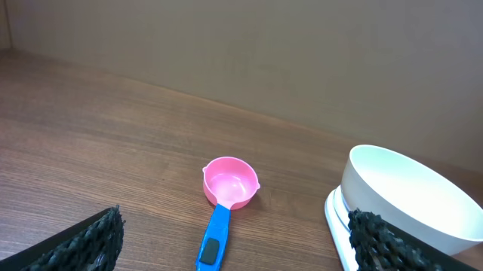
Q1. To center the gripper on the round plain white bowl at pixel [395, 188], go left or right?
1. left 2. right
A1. 2.

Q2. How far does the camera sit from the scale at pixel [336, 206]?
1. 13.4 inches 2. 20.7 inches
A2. 1.

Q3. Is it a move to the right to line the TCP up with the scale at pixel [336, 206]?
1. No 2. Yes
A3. 2.

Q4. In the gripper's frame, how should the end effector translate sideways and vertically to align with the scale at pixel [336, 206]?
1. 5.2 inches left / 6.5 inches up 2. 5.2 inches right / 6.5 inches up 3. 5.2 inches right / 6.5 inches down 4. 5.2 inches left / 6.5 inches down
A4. 3.

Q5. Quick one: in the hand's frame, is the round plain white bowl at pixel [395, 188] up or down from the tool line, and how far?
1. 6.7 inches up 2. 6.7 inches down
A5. 2.

